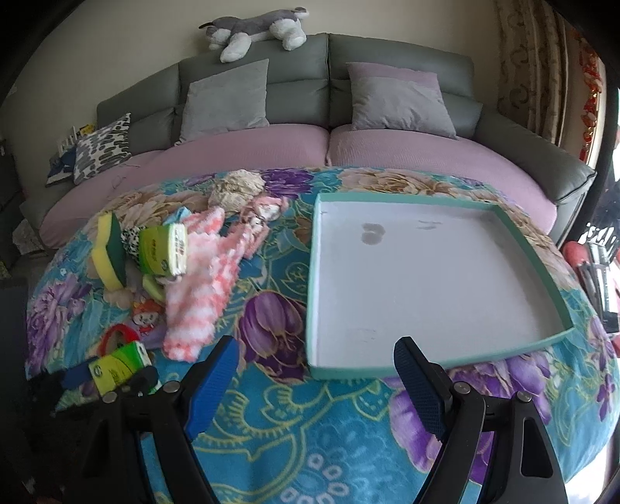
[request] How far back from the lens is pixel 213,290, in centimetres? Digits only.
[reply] 18.9
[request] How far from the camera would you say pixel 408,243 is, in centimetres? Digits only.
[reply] 27.4
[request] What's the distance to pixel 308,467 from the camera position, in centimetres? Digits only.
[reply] 12.4
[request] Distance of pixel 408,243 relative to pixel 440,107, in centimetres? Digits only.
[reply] 81.7
